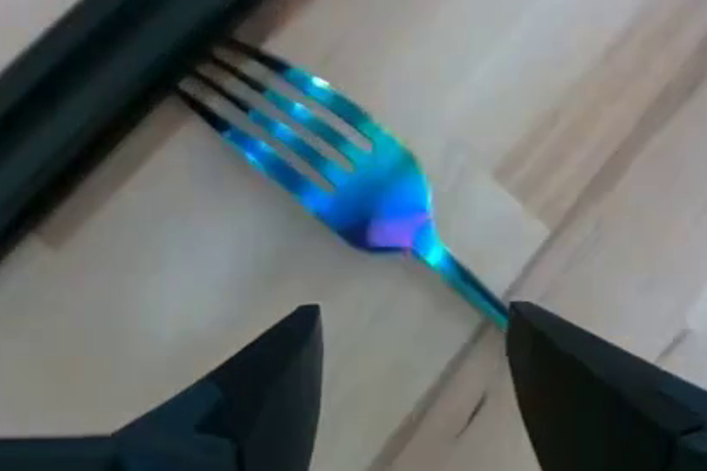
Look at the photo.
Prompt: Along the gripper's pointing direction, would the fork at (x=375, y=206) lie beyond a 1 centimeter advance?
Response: yep

